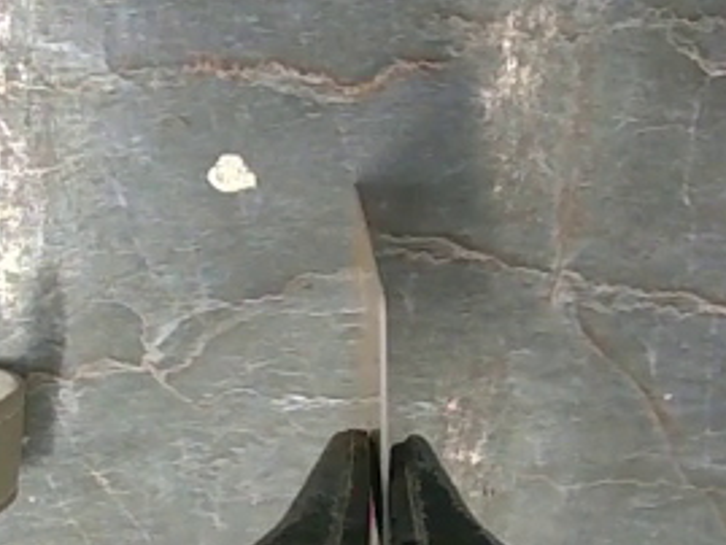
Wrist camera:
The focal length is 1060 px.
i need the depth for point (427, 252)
173 millimeters

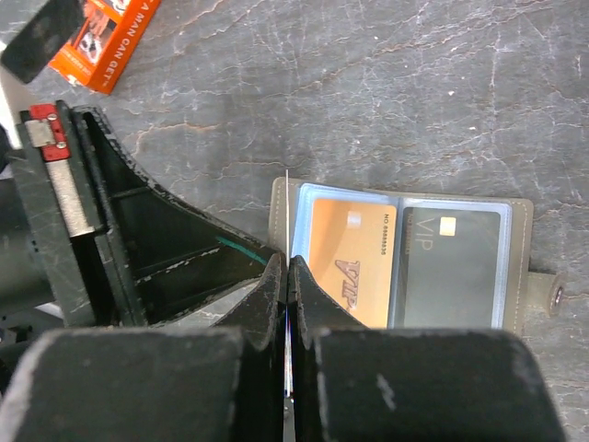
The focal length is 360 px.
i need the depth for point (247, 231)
272 millimeters

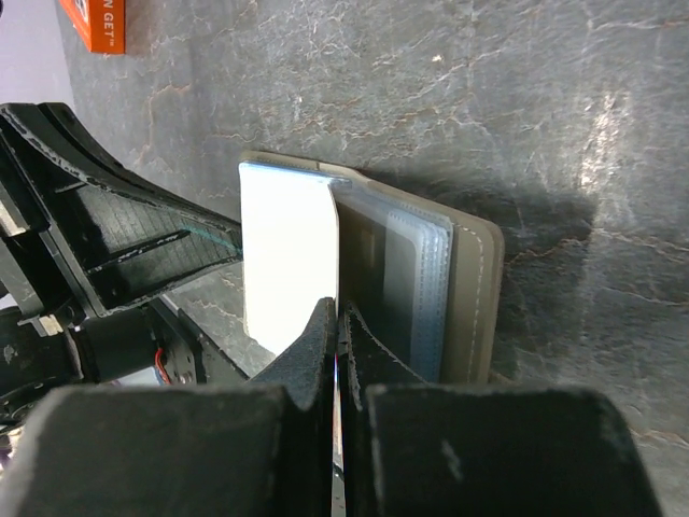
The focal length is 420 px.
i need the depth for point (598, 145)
98 millimeters

